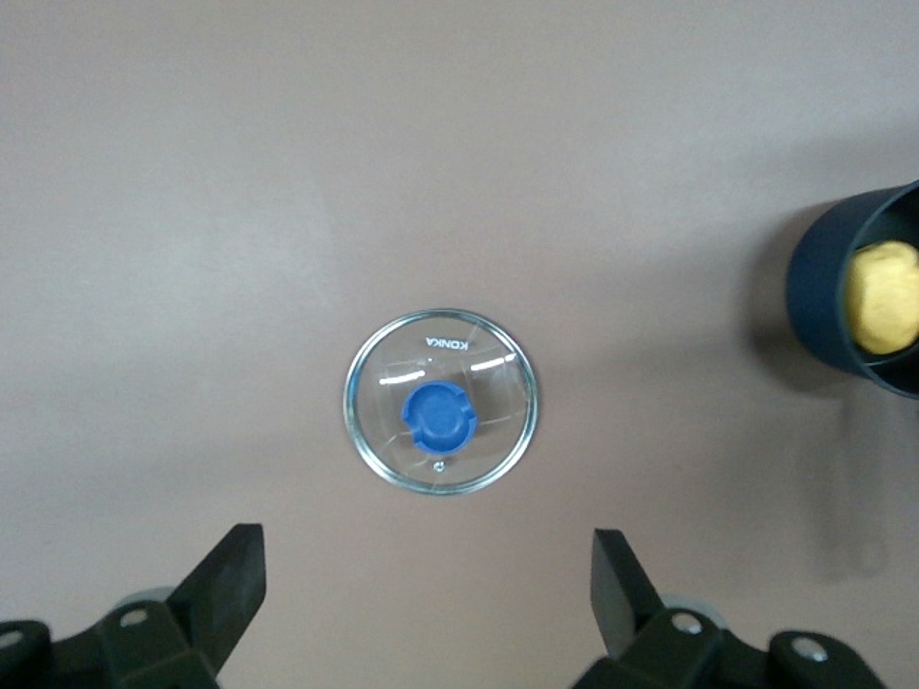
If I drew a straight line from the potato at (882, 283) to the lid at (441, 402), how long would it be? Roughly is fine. 36 cm
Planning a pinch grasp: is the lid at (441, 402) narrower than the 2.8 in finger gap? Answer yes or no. no
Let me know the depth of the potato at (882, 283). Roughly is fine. 43 cm
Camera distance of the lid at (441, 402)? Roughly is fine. 45 cm
